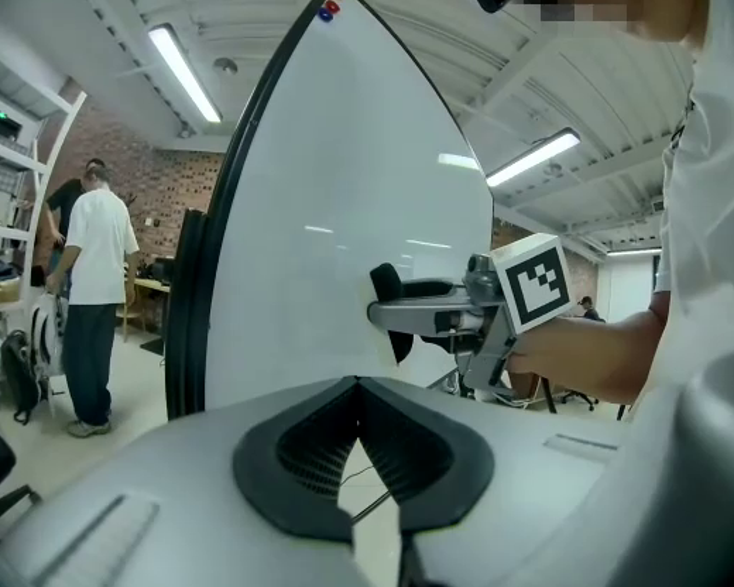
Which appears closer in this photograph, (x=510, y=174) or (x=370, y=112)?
(x=370, y=112)

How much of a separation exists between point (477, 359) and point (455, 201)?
578 millimetres

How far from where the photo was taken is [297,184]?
0.24 metres

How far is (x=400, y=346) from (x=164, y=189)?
3.44m

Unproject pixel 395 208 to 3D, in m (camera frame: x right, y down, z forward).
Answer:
(0.058, -0.166, 0.393)

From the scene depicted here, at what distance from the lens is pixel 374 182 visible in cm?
33.9

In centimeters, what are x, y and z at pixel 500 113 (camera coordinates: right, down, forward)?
(126.6, -163.3, 140.6)

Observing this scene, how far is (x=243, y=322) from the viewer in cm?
21.6

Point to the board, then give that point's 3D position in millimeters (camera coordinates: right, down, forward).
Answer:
(329, 201), at (-52, -129, 277)

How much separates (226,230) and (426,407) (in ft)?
0.75

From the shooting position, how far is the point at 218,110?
4.739ft

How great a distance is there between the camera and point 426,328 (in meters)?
0.20

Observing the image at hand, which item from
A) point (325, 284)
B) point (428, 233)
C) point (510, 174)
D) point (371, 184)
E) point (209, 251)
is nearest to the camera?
point (209, 251)

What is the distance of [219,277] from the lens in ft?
0.62

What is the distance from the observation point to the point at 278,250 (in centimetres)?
23.5

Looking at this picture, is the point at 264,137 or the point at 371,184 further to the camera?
the point at 371,184

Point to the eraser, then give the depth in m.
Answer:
[387,289], 0.222 m

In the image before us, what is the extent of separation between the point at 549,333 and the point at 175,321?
35.2 centimetres

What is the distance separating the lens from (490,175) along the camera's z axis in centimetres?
198.4
